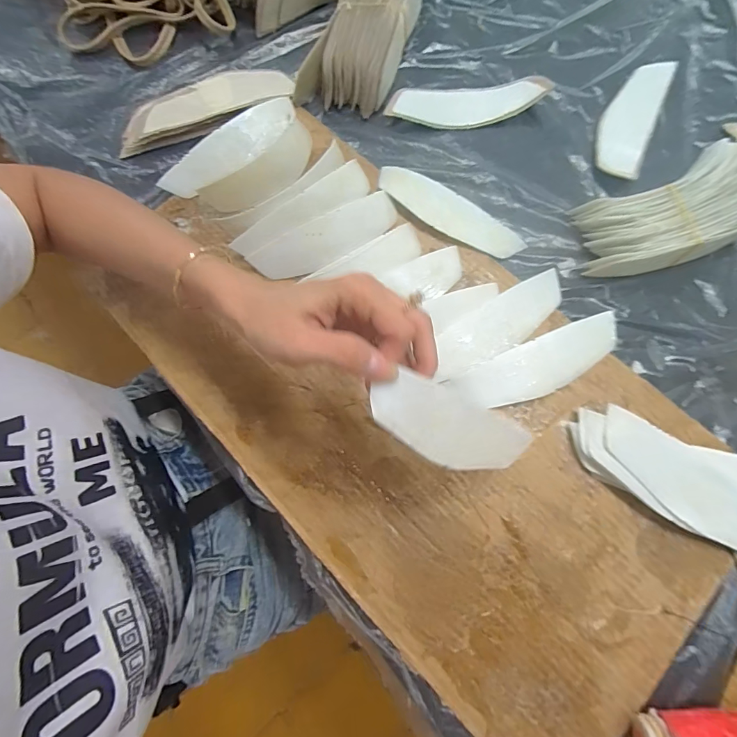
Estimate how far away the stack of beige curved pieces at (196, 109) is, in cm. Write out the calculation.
Endpoints: (120, 151), (293, 80)
Physical span: about 20.6 cm
Span in the image = sqrt((293 - 120)^2 + (151 - 80)^2) = 187 px
Focal length: about 410 px
Depth = focal length * physical span / span in the image = 410 * 20.6 / 187 = 45.2 cm
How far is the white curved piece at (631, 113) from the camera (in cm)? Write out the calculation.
Endpoints: (649, 64), (609, 175)
Physical span: about 12.4 cm
Span in the image = sqrt((649 - 609)^2 + (175 - 64)^2) = 118 px
Depth = focal length * physical span / span in the image = 410 * 12.4 / 118 = 43.1 cm
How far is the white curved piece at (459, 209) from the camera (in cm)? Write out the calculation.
Endpoints: (380, 170), (519, 252)
Physical span: about 16.2 cm
Span in the image = sqrt((519 - 380)^2 + (252 - 170)^2) = 161 px
Depth = focal length * physical span / span in the image = 410 * 16.2 / 161 = 41.3 cm
